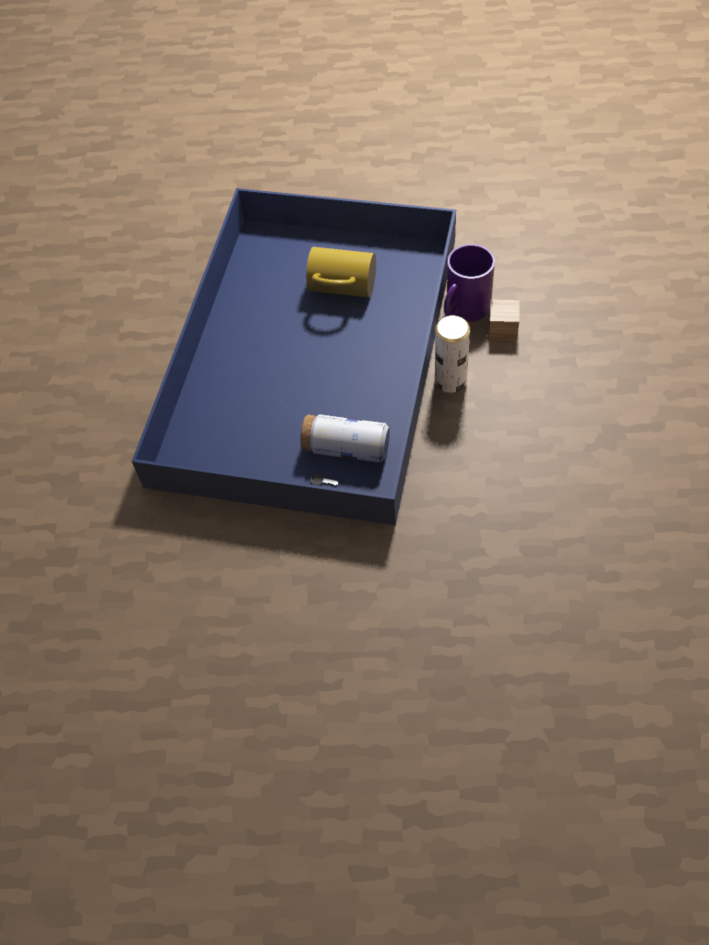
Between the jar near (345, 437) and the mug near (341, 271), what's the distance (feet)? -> 1.1
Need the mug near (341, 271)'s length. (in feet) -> 0.4
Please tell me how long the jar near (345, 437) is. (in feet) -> 0.4
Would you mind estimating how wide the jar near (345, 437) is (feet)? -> 0.2
